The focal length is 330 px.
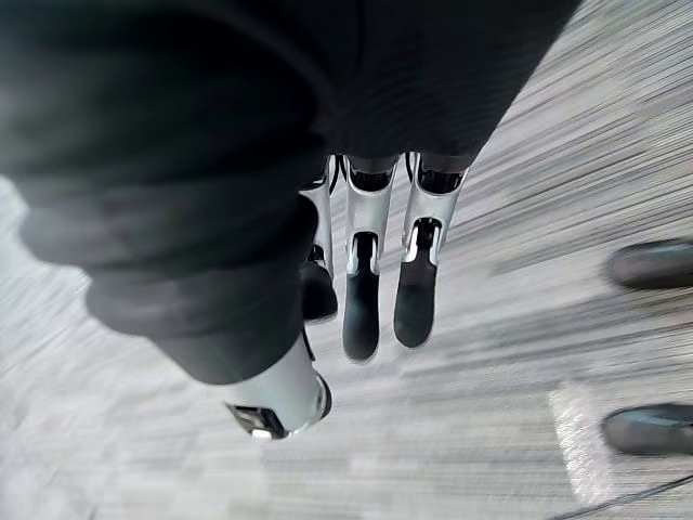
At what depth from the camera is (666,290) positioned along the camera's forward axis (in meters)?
0.443

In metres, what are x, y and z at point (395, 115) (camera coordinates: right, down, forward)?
(0.014, -0.039, 0.080)

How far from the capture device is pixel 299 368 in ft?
0.277

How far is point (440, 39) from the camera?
0.062m

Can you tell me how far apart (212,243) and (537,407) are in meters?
0.613

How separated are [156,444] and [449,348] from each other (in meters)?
1.056

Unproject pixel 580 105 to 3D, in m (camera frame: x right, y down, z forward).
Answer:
(0.372, -0.259, 0.500)

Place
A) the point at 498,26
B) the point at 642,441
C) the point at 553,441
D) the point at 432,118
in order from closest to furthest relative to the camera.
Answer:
the point at 498,26 → the point at 432,118 → the point at 642,441 → the point at 553,441

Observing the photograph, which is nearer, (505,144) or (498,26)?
(498,26)

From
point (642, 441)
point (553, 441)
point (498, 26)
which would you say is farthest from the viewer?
point (553, 441)

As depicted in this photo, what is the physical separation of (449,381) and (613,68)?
1.816ft

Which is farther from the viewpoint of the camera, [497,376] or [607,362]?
[497,376]

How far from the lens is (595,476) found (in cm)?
47.9

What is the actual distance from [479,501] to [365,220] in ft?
2.067

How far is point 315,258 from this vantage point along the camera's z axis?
0.133 metres

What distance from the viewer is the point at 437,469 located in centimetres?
59.7

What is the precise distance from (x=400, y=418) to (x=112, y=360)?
3.934ft

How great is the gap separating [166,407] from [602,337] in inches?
45.99

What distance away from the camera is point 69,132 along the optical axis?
43 mm

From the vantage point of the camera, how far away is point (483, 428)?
0.560m

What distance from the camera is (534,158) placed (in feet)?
1.736

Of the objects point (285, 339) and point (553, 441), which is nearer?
point (285, 339)

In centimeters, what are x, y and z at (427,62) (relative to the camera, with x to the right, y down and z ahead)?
(1.8, -4.3, 6.6)
